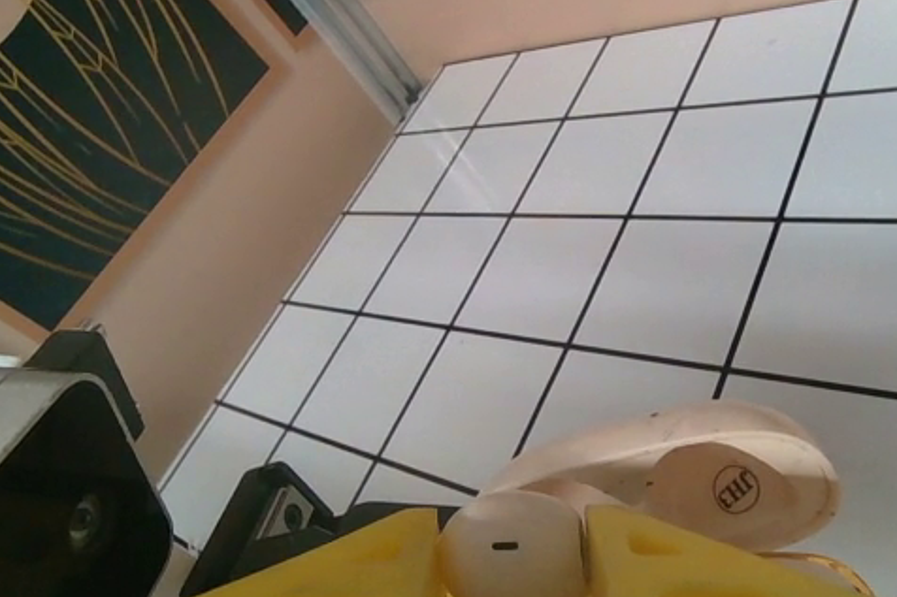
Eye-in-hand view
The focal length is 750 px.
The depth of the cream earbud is 87 mm.
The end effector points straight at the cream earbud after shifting 0 mm to the left and 5 mm up.
